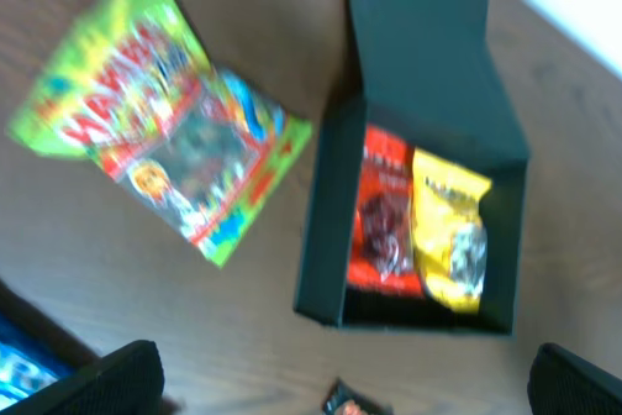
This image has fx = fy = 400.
**Question:** Would 'it's to the left of the Oreo packet at <3, 366>' be a correct hint for locating the Haribo packet at <135, 106> in this photo?
**Answer:** no

**Question:** If the Oreo packet at <3, 366> tows the Haribo packet at <135, 106> behind it, which way is the pair heading in the image, left or right?
**Answer:** left

**Question:** Suppose the wrist-camera picture is spun 180 degrees. Of the Oreo packet at <3, 366> or the Haribo packet at <135, 106>, which ends up closer to the image's top?
**Answer:** the Oreo packet

